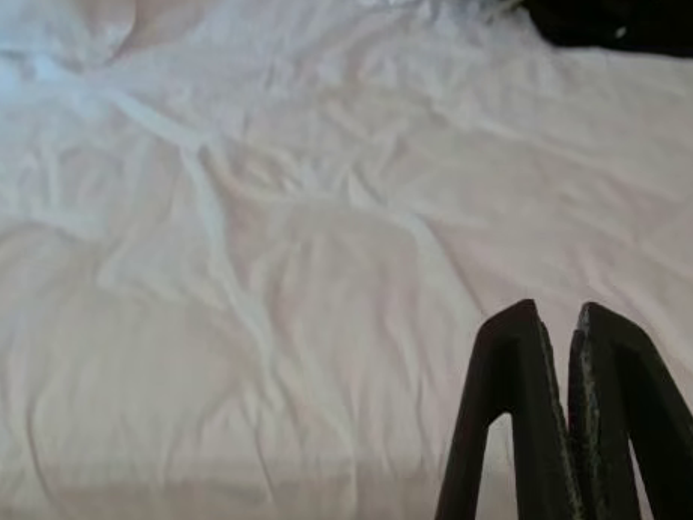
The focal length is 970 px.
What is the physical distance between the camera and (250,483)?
0.676 meters

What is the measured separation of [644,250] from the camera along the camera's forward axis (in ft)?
2.694

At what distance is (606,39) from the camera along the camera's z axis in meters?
1.211

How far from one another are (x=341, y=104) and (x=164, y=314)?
0.396 metres

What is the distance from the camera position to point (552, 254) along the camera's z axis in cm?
82.3

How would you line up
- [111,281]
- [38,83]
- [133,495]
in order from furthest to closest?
[38,83] > [111,281] > [133,495]

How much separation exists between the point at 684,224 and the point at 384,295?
290 mm

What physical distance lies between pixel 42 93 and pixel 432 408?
2.198 feet

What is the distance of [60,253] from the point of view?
2.860 ft

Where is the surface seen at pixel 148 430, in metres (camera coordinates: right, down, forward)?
(-0.137, 0.120, 0.695)

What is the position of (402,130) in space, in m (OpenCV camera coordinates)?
(0.060, -0.134, 1.037)

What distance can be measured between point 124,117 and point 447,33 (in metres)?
0.416

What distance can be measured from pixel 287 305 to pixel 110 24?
647mm

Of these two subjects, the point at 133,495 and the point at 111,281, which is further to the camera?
the point at 111,281

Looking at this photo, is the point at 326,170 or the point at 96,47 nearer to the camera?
the point at 326,170

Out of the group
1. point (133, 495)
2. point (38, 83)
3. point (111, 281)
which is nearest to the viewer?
point (133, 495)

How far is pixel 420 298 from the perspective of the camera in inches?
30.87

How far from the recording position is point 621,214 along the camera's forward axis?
875mm

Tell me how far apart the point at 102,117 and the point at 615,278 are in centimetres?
58.5

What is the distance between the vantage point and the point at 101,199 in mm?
948

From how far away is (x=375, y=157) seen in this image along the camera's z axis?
3.237ft

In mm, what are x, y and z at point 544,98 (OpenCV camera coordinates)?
(223, -181, 1095)

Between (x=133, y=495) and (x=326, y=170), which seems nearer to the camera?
(x=133, y=495)
